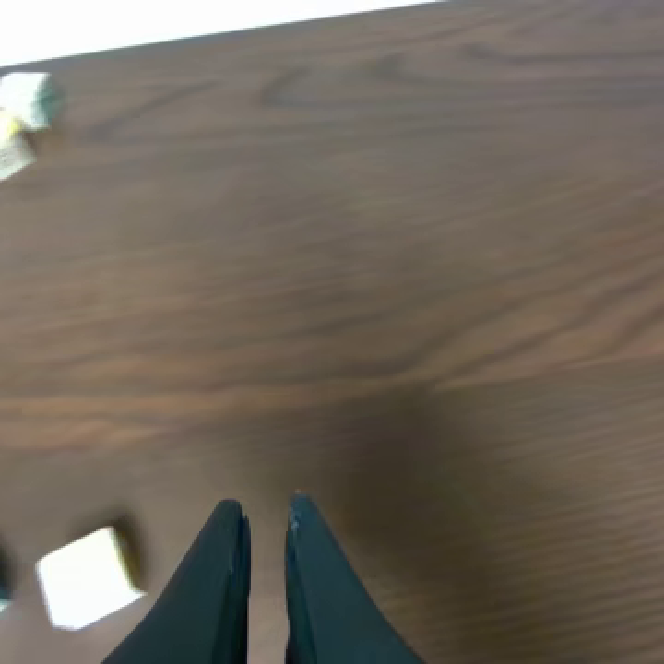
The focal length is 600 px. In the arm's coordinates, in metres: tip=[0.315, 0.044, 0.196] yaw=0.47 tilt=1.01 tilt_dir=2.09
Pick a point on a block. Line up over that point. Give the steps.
Block: at (87, 587)
Going straight down, the gripper lands at: (291, 657)
Offset right in the image: about -0.086 m
Offset up in the image: about 0.025 m
Image right, in the arm's axes = (cos(yaw), sin(yaw)) = (cos(0.47), sin(0.47)) = (0.892, 0.453)
Image up, in the arm's axes = (-sin(yaw), cos(yaw)) = (-0.453, 0.892)
Move = offset right * image right + offset up * image up = -0.086 * (0.892, 0.453) + 0.025 * (-0.453, 0.892) = (-0.088, -0.017) m
Target = tip + move = (0.315, 0.044) + (-0.088, -0.017) = (0.227, 0.027) m
Distance to move = sqrt((-0.088)^2 + (-0.017)^2) = 0.090 m
Lined up to begin with (within 0.02 m)? 0.090 >= 0.02, so no
